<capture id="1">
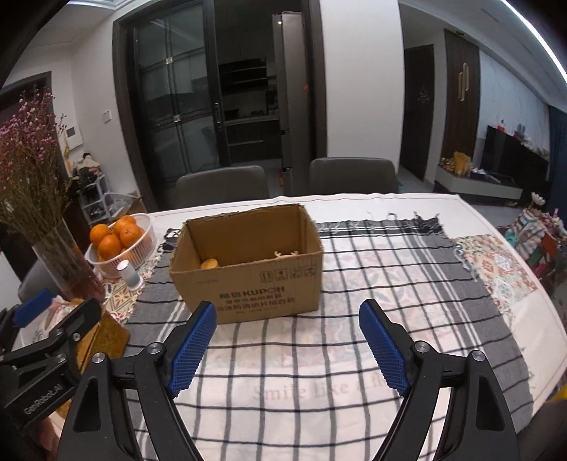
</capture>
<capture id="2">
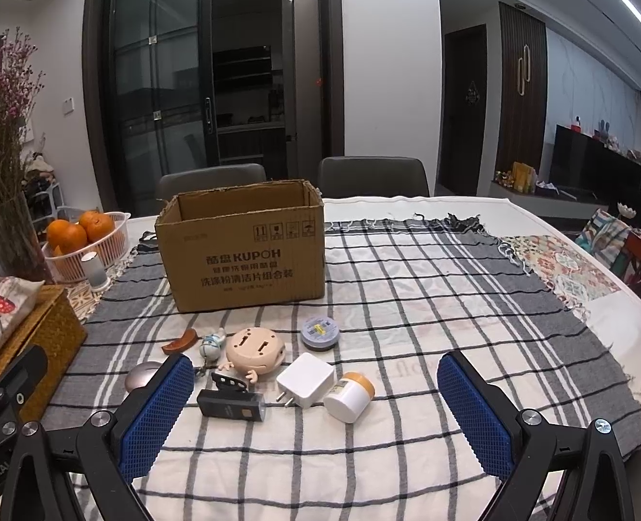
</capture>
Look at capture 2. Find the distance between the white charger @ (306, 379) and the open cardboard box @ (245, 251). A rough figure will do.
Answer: 7 inches.
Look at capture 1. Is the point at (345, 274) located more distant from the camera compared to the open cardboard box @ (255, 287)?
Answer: Yes.
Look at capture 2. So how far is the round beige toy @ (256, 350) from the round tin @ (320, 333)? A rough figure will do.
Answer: 3 inches.
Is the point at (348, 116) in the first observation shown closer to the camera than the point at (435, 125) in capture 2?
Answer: Yes.
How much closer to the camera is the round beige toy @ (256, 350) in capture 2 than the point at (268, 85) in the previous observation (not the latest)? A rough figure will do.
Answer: 98 inches.
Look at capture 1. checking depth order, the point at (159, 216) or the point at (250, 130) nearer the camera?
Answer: The point at (159, 216).
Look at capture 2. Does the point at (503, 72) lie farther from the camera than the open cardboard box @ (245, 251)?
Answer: Yes.
